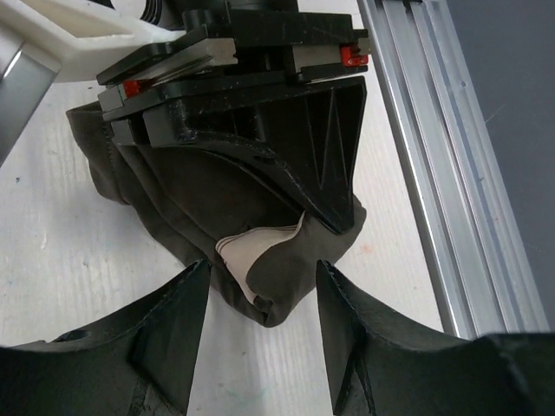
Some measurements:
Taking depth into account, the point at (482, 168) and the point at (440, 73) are 3.5 inches apart.
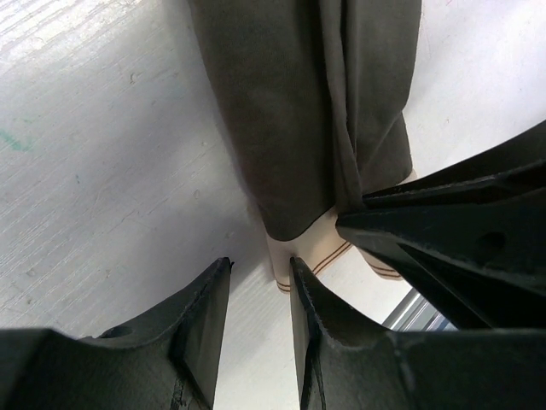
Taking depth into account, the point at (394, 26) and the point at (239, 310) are 5.6 inches apart.
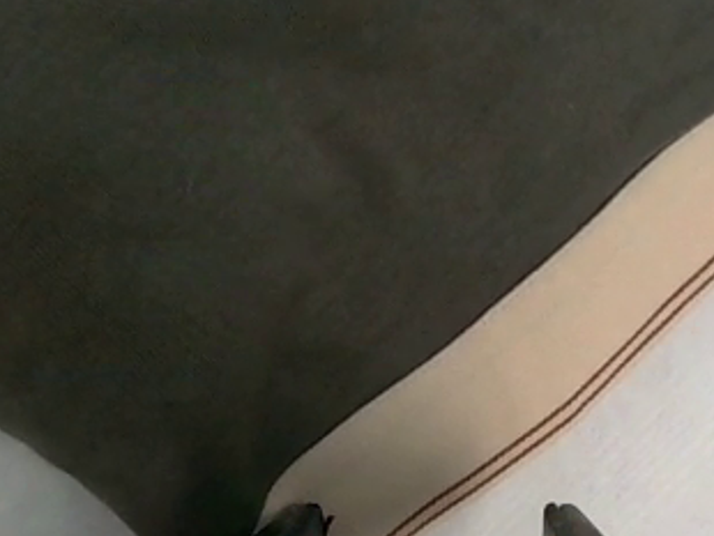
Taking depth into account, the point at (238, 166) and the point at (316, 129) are 0.5 inches apart.
